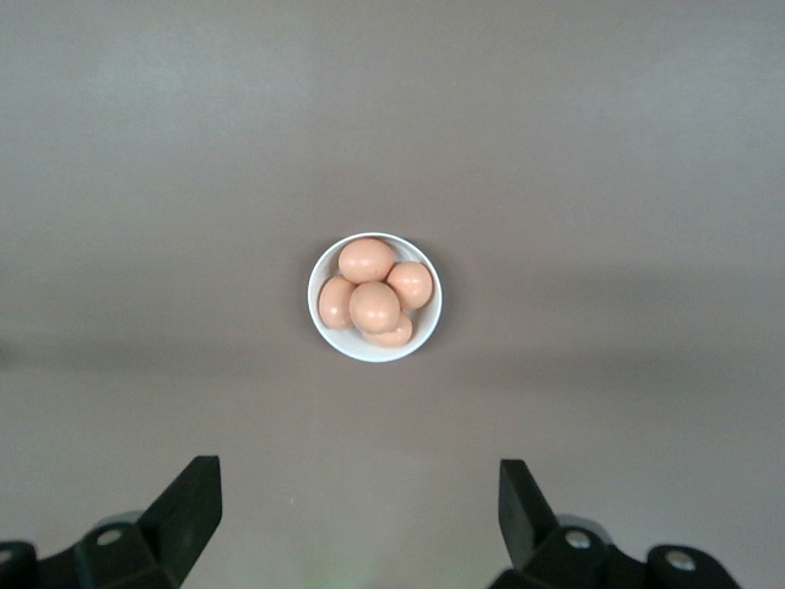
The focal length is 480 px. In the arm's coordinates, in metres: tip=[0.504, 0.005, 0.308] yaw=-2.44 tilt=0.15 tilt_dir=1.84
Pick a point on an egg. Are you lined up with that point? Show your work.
Egg: pixel (374, 307)
Where the gripper would land: (398, 291)
Error right in the picture ≈ -0.018 m
Error up in the picture ≈ -0.008 m
Picture right, in the arm's axes = (cos(yaw), sin(yaw)) = (cos(-2.44), sin(-2.44)) = (-0.764, -0.645)
Picture up, in the arm's axes = (-sin(yaw), cos(yaw)) = (0.645, -0.764)
Move = error right · picture right + error up · picture up = -0.018 · (-0.764, -0.645) + (-0.008) · (0.645, -0.764) = (0.009, 0.018) m
Target = tip + move = (0.504, 0.005) + (0.009, 0.018) = (0.513, 0.023) m
Length of the move = √(0.009² + 0.018²) = 0.02012 m
Lined up (within 0.02 m)? 0.02012 ≥ 0.02, so no
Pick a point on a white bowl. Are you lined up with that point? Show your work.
White bowl: pixel (350, 342)
Where the gripper would land: (398, 291)
Error right in the picture ≈ -0.045 m
Error up in the picture ≈ -0.051 m
Picture right, in the arm's axes = (cos(yaw), sin(yaw)) = (cos(-2.44), sin(-2.44)) = (-0.764, -0.645)
Picture up, in the arm's axes = (-sin(yaw), cos(yaw)) = (0.645, -0.764)
Move = error right · picture right + error up · picture up = -0.045 · (-0.764, -0.645) + (-0.051) · (0.645, -0.764) = (0.001, 0.068) m
Target = tip + move = (0.504, 0.005) + (0.001, 0.068) = (0.505, 0.073) m
Length of the move = √(0.001² + 0.068²) = 0.068 m
Lined up (within 0.02 m)? 0.068 ≥ 0.02, so no
